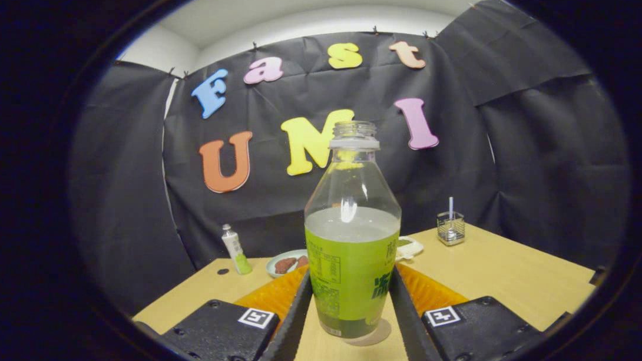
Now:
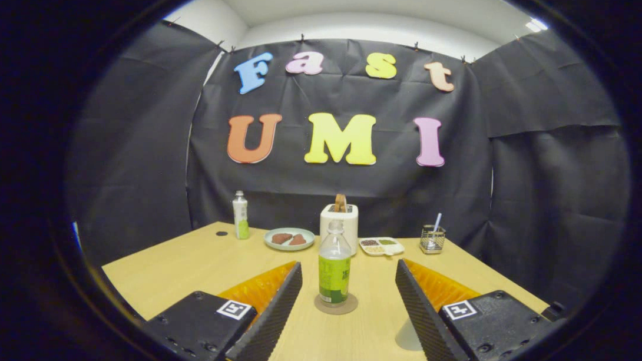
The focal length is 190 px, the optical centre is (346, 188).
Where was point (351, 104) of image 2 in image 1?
[323, 102]
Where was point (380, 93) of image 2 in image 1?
[351, 84]
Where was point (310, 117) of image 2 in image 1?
[283, 126]
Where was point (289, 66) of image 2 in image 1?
[247, 78]
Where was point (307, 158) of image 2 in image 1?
[290, 171]
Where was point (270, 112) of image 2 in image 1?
[239, 130]
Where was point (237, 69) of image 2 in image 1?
[195, 93]
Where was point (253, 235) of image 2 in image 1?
[255, 267]
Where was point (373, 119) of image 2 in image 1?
[350, 113]
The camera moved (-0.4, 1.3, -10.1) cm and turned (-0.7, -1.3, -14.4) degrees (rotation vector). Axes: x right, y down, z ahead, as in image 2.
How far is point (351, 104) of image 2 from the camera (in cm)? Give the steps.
In image 1: (323, 102)
Lens distortion: too large to triangulate
Depth by eye ≈ 90.1 cm
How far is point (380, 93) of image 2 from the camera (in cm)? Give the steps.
In image 1: (351, 84)
Lens distortion: too large to triangulate
Depth by eye ≈ 90.0 cm
